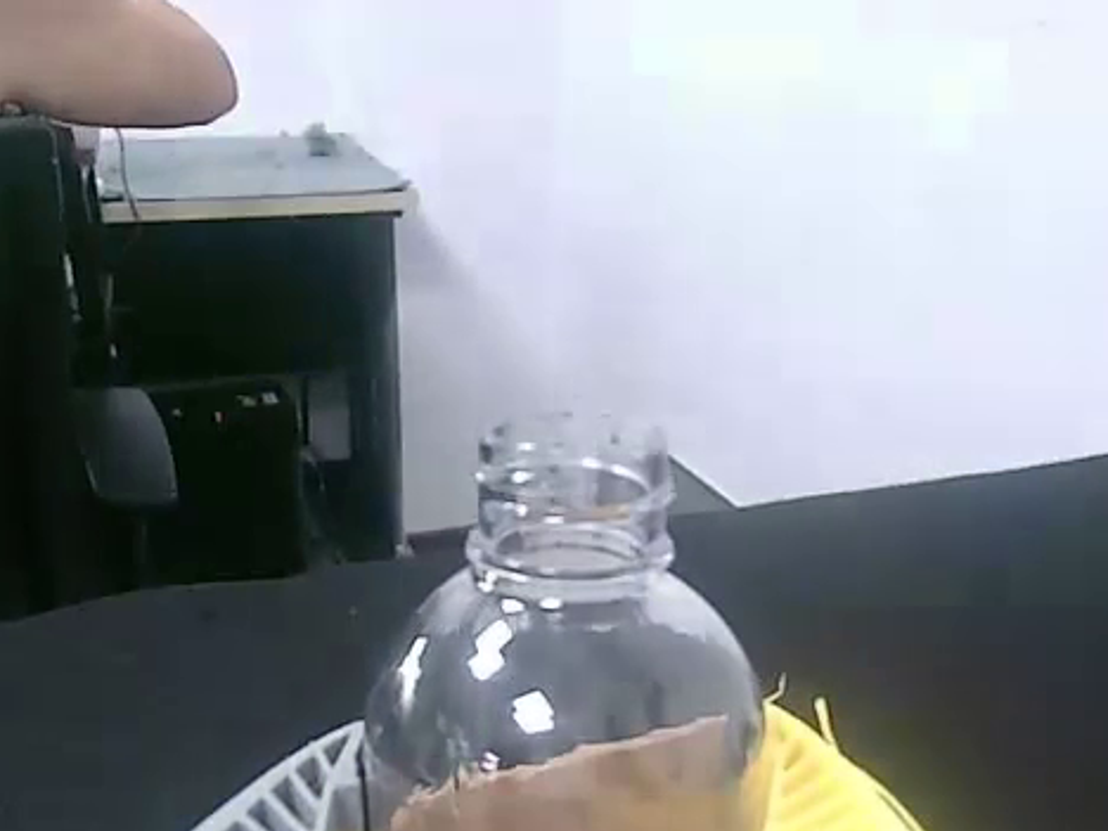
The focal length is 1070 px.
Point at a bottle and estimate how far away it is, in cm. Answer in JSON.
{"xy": [567, 780], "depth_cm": 10.4}
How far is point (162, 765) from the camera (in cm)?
37.8
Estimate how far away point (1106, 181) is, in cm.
77.5
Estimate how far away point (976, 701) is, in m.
0.43
